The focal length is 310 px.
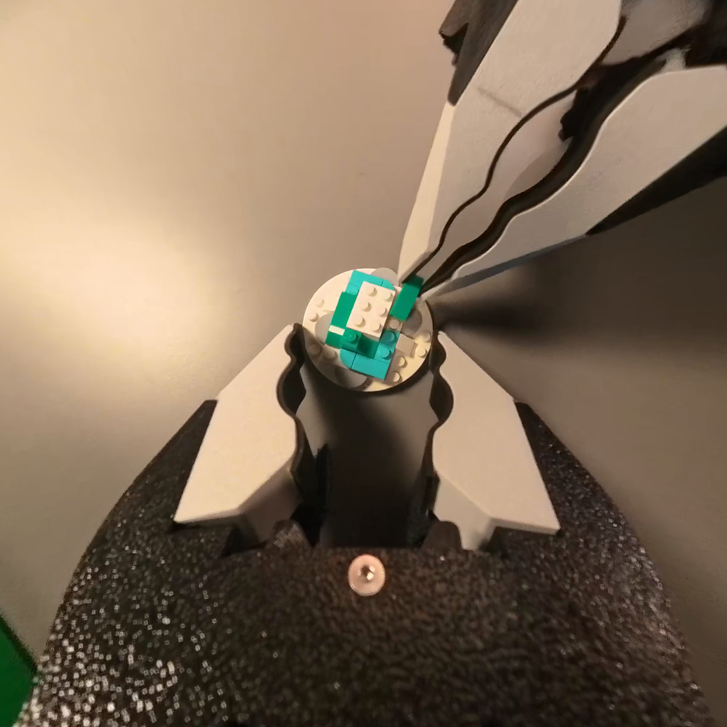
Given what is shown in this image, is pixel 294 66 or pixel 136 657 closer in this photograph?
pixel 136 657

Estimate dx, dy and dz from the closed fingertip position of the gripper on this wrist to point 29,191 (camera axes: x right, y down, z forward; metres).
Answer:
(-0.183, -0.079, 0.015)

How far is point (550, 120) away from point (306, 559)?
10.15 inches

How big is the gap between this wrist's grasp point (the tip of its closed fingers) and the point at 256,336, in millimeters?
54

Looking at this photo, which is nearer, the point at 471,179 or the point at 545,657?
the point at 545,657

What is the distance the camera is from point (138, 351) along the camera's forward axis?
0.15 meters

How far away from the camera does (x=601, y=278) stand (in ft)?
0.54

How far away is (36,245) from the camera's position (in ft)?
0.53

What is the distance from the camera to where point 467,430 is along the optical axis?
0.08 metres

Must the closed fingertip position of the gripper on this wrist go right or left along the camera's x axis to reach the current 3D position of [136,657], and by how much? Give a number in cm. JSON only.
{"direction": "left", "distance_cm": 3.1}

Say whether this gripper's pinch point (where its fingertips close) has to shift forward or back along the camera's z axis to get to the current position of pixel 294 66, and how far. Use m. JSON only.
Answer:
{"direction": "forward", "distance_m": 0.041}

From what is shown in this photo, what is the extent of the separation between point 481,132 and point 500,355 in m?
0.10

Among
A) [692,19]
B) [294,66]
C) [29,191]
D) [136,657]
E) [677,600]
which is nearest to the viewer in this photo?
[136,657]

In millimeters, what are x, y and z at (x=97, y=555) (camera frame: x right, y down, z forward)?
(-48, 35, 56)

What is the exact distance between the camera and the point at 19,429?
0.456 feet

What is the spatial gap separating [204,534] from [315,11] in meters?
0.30

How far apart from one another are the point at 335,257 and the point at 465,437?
121mm

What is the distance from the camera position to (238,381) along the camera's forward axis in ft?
0.33

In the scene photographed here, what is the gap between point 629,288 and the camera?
163mm

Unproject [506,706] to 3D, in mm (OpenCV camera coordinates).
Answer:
(18, 43, 38)

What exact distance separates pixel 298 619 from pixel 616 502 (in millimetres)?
158

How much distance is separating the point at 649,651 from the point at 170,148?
0.26 meters

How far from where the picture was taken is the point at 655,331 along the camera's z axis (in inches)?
6.22

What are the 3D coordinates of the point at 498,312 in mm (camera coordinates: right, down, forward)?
(70, -27, 159)

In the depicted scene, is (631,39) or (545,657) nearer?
(545,657)

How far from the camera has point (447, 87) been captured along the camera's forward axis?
192 mm

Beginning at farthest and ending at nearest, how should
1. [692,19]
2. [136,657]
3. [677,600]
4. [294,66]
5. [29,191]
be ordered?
[294,66] → [29,191] → [677,600] → [692,19] → [136,657]
